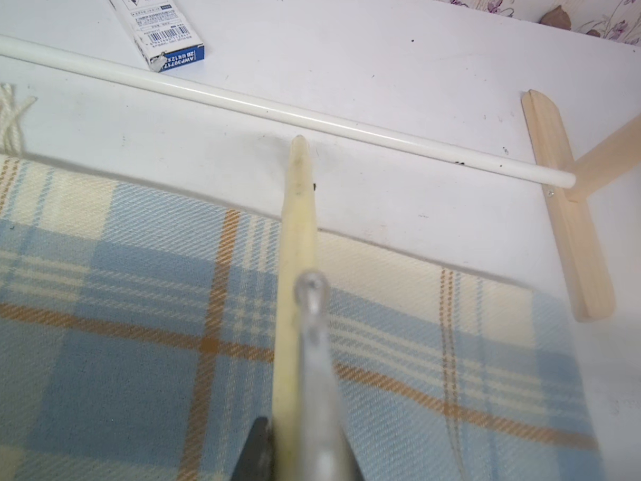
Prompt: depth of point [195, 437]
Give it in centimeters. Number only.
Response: 17.7

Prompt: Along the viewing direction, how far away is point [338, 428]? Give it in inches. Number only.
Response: 3.4

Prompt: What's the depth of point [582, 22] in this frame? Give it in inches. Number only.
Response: 19.9

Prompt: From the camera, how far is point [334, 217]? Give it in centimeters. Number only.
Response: 27.0

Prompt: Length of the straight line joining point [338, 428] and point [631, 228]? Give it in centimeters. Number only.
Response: 38.2

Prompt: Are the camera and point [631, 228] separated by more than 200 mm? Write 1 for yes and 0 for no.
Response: 1

